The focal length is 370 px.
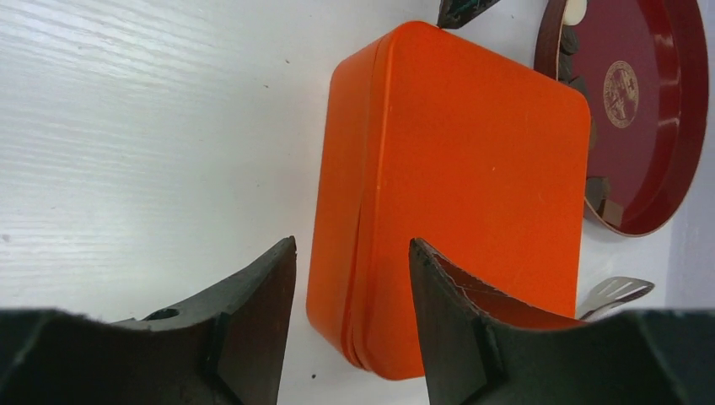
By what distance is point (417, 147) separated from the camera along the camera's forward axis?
19.0cm

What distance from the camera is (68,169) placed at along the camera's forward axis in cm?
17.1

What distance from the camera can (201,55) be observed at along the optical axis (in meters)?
0.196

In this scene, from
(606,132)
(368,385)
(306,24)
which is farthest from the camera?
(606,132)

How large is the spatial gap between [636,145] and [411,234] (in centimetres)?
36.6

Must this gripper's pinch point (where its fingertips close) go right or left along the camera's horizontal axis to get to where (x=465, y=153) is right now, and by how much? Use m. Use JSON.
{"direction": "right", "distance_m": 0.064}

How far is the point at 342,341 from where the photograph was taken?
184mm

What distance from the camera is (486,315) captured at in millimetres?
71

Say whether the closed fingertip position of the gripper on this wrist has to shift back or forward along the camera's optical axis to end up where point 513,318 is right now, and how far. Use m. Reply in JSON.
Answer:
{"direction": "back", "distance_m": 0.080}

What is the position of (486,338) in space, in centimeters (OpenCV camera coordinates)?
(2.2, 2.2, 6.1)

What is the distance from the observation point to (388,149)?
18.0 cm

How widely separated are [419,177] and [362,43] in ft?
0.360

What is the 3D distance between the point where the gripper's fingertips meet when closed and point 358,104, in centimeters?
8.2

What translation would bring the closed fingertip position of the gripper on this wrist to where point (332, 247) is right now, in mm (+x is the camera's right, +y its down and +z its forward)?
(-11, 8, 54)

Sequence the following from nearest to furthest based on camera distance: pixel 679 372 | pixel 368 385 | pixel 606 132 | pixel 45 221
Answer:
1. pixel 679 372
2. pixel 45 221
3. pixel 368 385
4. pixel 606 132

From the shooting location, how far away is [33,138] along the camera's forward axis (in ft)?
0.539

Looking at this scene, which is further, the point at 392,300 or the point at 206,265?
the point at 206,265

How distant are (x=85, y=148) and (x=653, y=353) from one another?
0.703ft

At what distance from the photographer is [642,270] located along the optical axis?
435mm

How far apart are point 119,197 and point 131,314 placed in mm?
60

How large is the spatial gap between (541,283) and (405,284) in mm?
113

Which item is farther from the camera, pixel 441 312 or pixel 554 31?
pixel 554 31

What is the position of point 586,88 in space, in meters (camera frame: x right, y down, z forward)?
(0.223, -0.112, 0.350)

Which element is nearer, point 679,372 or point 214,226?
point 679,372

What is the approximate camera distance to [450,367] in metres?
0.084

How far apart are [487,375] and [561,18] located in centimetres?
34.7

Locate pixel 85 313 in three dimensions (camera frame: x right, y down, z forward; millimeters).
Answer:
(-132, 53, 176)
